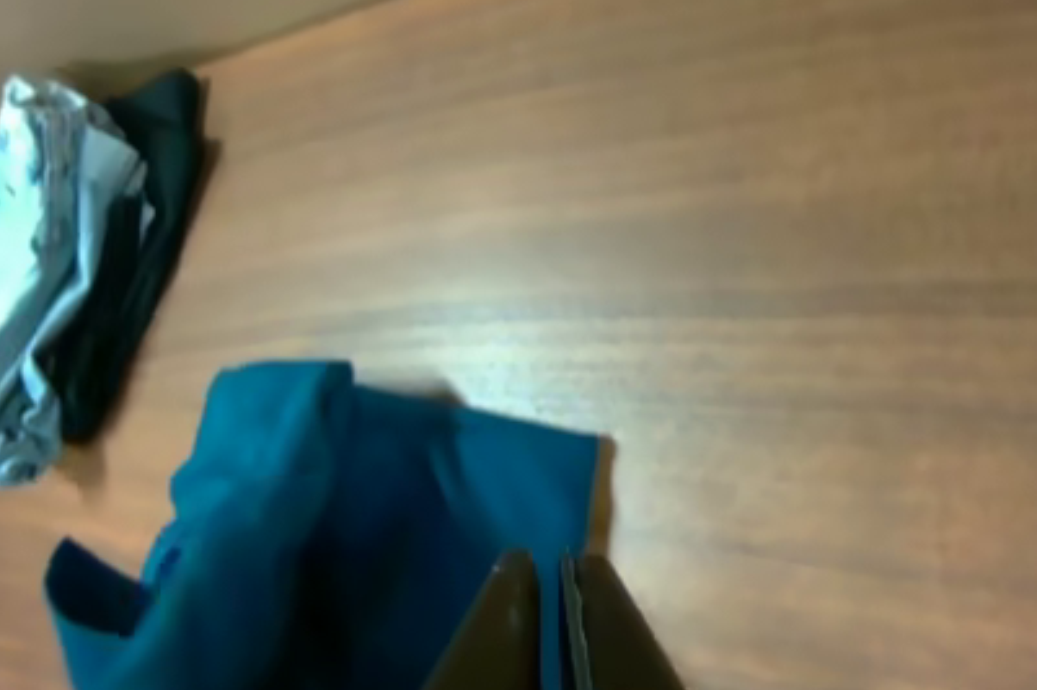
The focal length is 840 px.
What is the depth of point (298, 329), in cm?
52.9
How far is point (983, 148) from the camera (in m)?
0.333
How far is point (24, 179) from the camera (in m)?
0.587
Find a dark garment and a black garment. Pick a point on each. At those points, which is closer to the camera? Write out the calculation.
Dark garment: at (358, 492), depth ≈ 41.2 cm
Black garment: at (156, 112), depth ≈ 64.3 cm
Depths: 41.2 < 64.3
Closer to the camera: dark garment
